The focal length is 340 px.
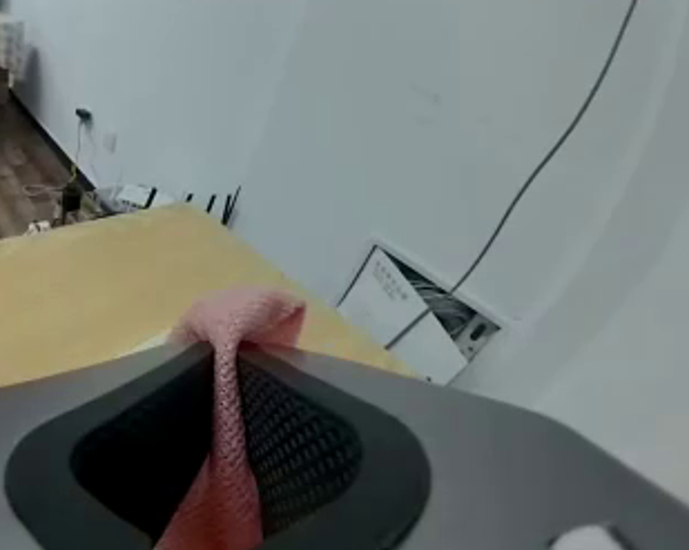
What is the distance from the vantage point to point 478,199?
1.999ft

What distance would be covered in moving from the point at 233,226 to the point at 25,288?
68.1 cm

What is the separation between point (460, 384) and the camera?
0.737m

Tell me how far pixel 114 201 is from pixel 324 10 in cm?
81.0

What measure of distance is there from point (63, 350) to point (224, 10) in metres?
0.980

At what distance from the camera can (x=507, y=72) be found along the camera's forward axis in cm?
50.6

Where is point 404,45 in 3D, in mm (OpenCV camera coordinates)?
(136, -401, 542)

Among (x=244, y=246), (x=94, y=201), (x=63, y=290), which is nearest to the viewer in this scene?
(x=63, y=290)

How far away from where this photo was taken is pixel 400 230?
0.689 m

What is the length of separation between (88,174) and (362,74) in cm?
147.4

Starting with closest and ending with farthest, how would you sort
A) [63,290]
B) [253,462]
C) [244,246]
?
[253,462]
[63,290]
[244,246]

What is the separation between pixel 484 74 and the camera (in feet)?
1.707

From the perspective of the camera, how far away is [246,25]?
72.1cm

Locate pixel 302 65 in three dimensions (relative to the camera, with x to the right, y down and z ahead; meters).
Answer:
(-0.067, -0.435, 0.621)

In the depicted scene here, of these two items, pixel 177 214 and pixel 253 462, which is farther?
pixel 177 214

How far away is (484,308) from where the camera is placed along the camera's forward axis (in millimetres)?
672

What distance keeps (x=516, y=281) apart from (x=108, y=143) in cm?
151.9

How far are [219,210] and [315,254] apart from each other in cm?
30.1

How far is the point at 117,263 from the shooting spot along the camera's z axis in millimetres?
275

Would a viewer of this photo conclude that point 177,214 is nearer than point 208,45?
Yes

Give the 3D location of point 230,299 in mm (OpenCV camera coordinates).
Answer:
(-37, 9, 112)

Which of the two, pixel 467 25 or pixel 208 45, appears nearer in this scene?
pixel 467 25

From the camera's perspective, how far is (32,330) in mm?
183
